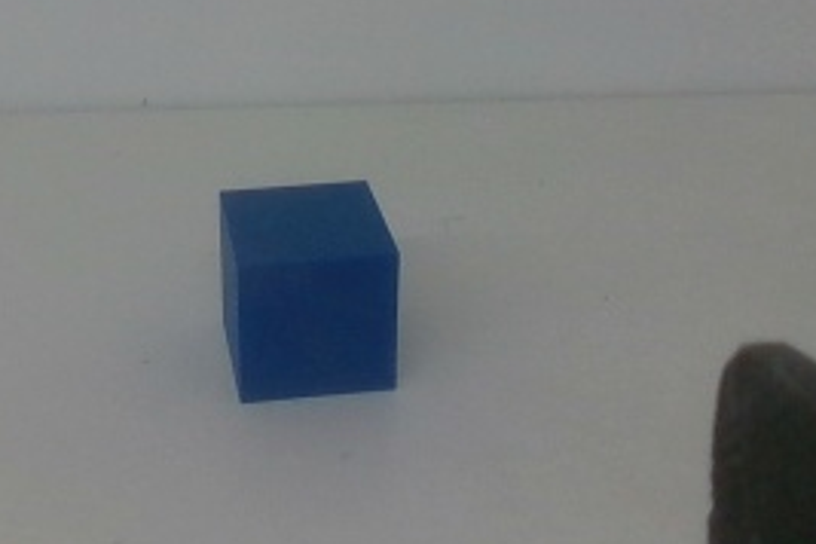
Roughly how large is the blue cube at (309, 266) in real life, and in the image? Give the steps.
Physical span: about 7.2 cm
Edges: (303, 184), (319, 394)
Apparent span = sqrt((319 - 303)^2 + (394 - 184)^2) = 211 px
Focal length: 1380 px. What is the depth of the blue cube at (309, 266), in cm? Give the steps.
Depth = focal length * physical span / apparent span = 1380 * 7.2 / 211 = 47.1 cm
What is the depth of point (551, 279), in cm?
52.1
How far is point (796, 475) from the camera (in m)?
0.103
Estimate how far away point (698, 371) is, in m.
0.465
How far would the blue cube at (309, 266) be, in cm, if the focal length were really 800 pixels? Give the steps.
Depth = focal length * physical span / apparent span = 800 * 7.2 / 211 = 27.3 cm
